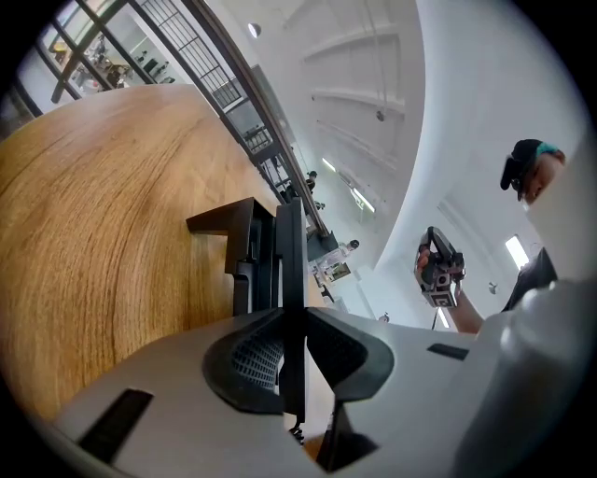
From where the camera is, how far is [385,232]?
2.250 metres

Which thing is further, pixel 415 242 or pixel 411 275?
pixel 411 275

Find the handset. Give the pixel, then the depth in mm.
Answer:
(290, 253), 102 mm

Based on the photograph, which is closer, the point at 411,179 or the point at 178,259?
the point at 178,259

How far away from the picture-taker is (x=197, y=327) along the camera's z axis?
93mm

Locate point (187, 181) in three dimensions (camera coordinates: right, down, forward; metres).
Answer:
(-0.152, -0.080, 0.160)

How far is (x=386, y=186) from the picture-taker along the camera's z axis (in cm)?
316.6

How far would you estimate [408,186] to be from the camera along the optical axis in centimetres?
124.3

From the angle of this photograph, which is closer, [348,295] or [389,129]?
[389,129]

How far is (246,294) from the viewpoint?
10.5cm

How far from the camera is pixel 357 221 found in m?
4.749

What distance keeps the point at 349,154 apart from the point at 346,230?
2546 millimetres

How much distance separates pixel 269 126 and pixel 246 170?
35.6cm

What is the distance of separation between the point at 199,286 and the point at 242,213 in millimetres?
85

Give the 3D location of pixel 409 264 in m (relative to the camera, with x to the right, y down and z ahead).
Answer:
(3.362, 0.771, 3.490)

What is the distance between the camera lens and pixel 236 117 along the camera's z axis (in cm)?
421.1

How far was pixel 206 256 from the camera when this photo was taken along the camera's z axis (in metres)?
0.146

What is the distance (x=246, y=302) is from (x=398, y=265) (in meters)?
4.866
